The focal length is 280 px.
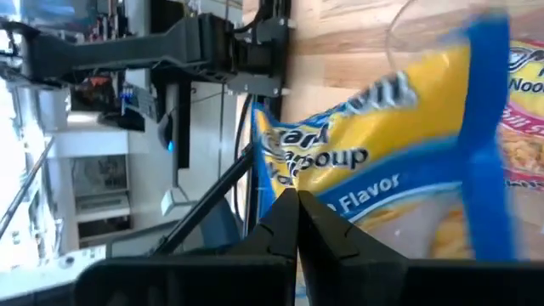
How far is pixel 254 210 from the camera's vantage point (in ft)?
1.878

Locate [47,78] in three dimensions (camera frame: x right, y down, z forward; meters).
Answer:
(-0.336, -0.113, 0.409)

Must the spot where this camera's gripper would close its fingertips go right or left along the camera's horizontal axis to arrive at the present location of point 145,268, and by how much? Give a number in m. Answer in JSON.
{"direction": "left", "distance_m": 0.026}

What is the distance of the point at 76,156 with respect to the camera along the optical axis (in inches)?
174.19

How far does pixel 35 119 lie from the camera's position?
4011mm

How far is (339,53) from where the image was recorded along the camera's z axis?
0.368 metres

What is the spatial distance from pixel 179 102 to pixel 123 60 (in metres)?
0.485

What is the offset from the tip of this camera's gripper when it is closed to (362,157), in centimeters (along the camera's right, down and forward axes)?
(3.0, -1.7, 1.6)

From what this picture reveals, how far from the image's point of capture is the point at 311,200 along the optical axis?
0.093m

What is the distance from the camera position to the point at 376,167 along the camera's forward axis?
127 millimetres

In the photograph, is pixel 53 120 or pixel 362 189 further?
pixel 53 120

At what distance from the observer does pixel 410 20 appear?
284 mm

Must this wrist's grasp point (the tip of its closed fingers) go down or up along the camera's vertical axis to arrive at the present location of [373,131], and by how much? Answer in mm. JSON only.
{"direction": "up", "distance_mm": 29}

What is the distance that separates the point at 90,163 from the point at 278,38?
5118 mm

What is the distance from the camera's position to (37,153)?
13.379 ft

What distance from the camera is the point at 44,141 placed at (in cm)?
412.2

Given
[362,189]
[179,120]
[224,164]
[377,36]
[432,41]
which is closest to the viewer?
[362,189]

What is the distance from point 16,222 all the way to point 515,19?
551.2 cm

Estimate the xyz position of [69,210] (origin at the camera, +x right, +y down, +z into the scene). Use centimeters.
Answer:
(-328.6, 90.6, 443.6)

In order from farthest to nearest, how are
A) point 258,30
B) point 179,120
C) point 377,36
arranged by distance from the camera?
point 179,120, point 258,30, point 377,36

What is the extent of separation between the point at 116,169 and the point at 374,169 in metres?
5.462

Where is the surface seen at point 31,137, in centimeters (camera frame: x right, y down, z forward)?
(-352.1, -24.9, 400.1)

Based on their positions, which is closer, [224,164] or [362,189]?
[362,189]

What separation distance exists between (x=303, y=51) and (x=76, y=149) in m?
5.102

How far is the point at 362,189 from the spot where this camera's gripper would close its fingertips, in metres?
0.034

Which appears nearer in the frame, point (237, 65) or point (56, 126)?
point (237, 65)

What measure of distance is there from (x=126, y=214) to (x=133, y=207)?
6.91 inches
